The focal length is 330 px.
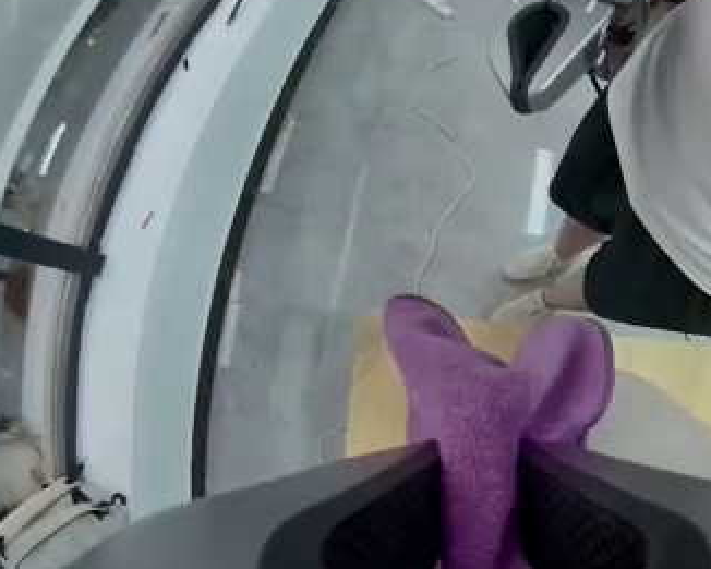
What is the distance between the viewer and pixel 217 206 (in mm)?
1185

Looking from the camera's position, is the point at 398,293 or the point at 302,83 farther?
the point at 302,83

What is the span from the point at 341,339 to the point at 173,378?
1.925 feet

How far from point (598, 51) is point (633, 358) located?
0.38 m

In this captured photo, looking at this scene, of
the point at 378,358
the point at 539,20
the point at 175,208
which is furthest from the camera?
the point at 175,208

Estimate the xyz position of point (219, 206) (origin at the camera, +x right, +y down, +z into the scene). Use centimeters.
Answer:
(-49.2, -27.1, 119.7)

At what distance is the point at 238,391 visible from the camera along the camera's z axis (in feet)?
4.20

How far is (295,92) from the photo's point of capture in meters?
1.42

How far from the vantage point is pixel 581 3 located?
0.16 meters

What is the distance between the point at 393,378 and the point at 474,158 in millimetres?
1039

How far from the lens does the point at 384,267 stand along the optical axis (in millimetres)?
1188

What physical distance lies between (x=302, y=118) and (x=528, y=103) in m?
1.38

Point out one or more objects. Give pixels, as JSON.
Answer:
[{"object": "cloth", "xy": [480, 376]}]

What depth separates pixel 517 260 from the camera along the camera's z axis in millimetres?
980

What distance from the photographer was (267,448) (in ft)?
4.02

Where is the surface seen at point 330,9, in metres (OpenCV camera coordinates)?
(-0.223, -1.355, 1.422)

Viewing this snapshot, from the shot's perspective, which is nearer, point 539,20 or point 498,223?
point 539,20

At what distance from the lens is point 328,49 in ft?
4.67
